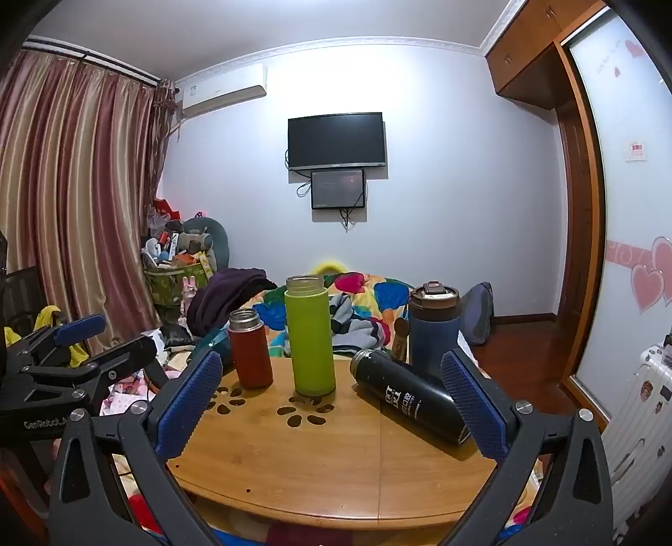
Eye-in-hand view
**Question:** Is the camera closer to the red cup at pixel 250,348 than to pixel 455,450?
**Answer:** no

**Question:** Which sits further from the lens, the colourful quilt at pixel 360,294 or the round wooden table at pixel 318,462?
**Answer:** the colourful quilt

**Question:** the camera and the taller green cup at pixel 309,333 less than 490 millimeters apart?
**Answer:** yes

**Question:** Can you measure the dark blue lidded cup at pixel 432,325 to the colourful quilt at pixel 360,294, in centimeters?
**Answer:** roughly 72.5 centimeters

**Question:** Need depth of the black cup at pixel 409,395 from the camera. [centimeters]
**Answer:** roughly 28.4 centimeters

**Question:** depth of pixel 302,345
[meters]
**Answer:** roughly 0.356 meters

